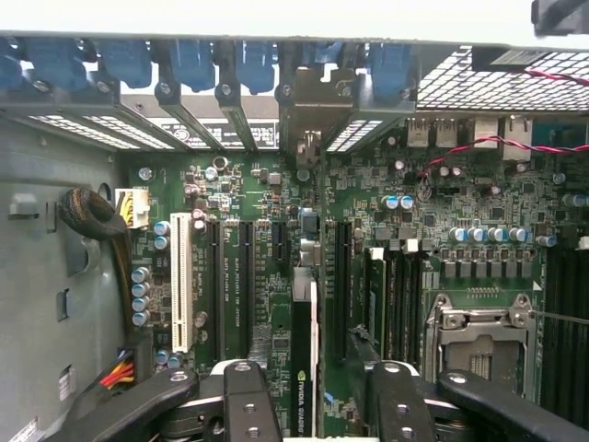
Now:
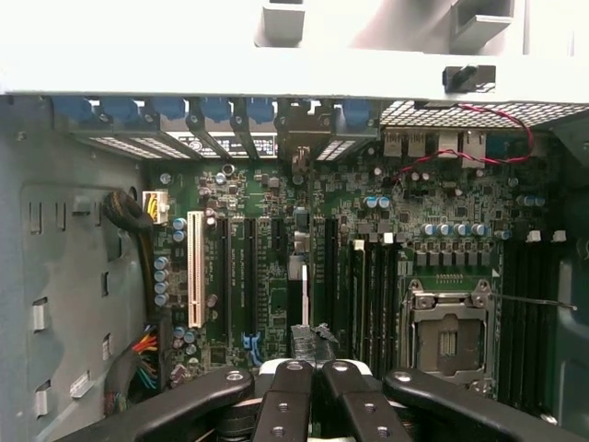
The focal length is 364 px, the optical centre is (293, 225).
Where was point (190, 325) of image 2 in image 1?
[175, 349]
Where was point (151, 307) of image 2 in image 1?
[129, 327]
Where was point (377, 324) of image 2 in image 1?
[398, 347]
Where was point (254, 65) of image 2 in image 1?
out of view
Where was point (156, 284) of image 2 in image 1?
[134, 301]
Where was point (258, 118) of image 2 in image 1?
[253, 85]
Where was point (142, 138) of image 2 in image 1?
[100, 117]
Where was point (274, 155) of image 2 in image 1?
[275, 145]
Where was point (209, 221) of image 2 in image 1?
[197, 225]
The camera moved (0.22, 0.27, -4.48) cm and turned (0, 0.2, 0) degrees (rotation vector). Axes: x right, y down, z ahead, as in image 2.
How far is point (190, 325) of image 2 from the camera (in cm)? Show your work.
Same point in image 1: (175, 349)
Lens distortion: small
Without the rotation = (175, 349) rotated by (0, -0.2, 0) degrees = (174, 349)
Disparity in y = 349 - 325 = 24 px
Pixels from centre = 349 - 225 = 124 px
Depth = (focal length * move down - pixels from centre * move ahead) / disparity = (364 * 0.27 - 124 * (-4.48)) / 24 = (98.28 - (-555.52)) / 24 = 653.8 / 24 = 27.2 cm
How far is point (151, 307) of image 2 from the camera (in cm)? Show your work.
Same point in image 1: (129, 327)
Lens distortion: small
Without the rotation = (129, 327) rotated by (0, -0.2, 0) degrees = (127, 327)
Disparity in x = 127 - 151 = -24 px
Pixels from centre = 127 - 293 = -166 px
Depth = (focal length * move right - pixels from centre * move ahead) / disparity = (364 * 0.22 - (-166) * (-4.48)) / (-24) = (80.08 - 743.68) / (-24) = -663.6 / (-24) = 27.7 cm
